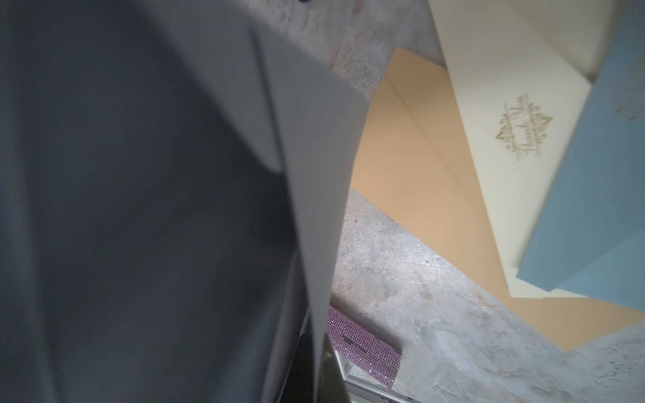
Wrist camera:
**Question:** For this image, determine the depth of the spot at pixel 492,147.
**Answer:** 155 millimeters.

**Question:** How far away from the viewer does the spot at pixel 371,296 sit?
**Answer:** 261 millimeters.

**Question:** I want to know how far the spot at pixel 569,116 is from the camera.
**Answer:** 130 millimeters.

